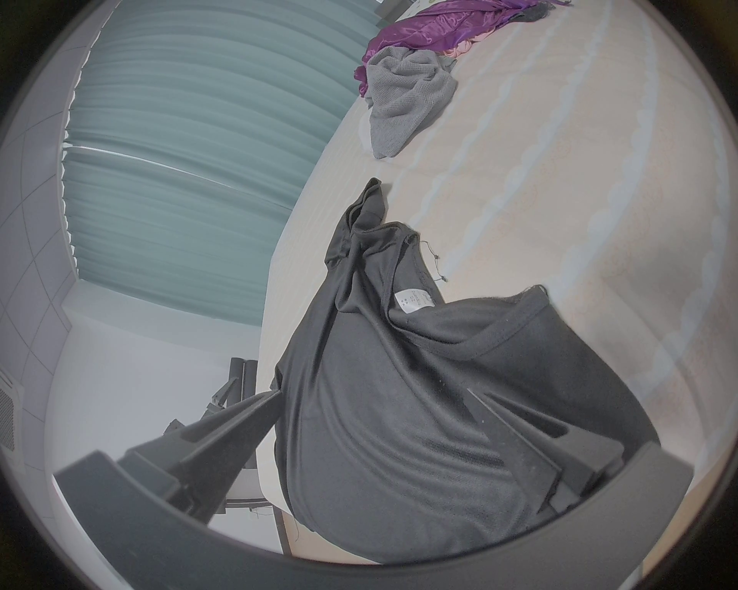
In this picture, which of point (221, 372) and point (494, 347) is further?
point (221, 372)

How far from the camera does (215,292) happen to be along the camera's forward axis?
1832 millimetres

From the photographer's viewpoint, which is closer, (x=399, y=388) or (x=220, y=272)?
(x=399, y=388)

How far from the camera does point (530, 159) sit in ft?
0.369

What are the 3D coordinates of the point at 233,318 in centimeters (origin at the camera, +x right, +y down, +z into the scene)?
(-167.8, 28.9, 217.7)

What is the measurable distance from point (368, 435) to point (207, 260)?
6.869ft

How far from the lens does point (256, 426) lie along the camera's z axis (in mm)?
65

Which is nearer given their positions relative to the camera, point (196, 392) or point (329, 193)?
point (329, 193)

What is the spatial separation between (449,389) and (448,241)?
0.124 meters

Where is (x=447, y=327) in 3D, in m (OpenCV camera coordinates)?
(0.056, 0.023, 0.135)

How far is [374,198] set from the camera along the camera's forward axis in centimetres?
25.5

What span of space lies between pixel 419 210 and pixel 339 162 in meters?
0.487

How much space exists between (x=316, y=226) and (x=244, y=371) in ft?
7.186

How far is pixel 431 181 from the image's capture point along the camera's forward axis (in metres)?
0.201

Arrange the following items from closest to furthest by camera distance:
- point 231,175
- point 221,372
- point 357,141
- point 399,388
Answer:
1. point 399,388
2. point 357,141
3. point 231,175
4. point 221,372

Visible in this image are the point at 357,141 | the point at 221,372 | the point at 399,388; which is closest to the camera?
the point at 399,388

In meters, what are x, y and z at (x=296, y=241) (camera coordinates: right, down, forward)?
(-0.272, -0.203, 0.718)

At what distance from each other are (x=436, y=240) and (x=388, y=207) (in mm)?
107

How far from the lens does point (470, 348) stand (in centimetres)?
11.5

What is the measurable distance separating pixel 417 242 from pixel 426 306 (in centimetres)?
7.8

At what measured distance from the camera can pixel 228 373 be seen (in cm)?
196.2

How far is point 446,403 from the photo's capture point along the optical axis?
5.03 inches

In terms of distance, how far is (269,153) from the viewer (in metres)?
1.117
